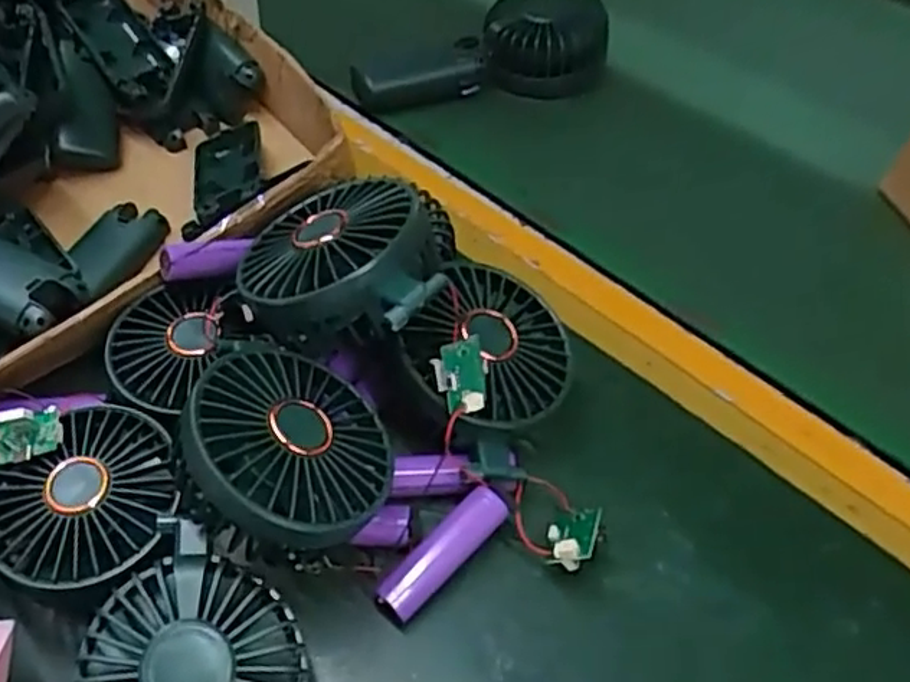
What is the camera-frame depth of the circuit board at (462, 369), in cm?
35.1
